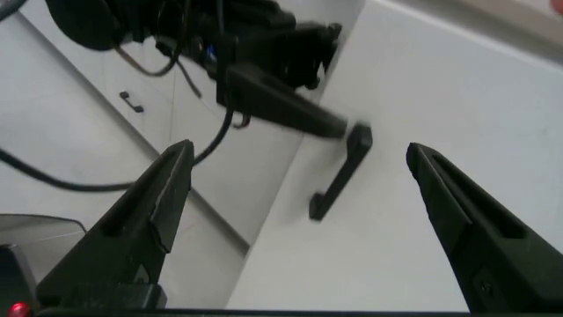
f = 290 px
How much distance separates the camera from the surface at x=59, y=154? 86.9 cm
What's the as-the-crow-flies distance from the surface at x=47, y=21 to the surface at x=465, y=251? 150.5 cm
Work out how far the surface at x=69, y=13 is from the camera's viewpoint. 21.0 cm
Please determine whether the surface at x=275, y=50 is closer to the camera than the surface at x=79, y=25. yes
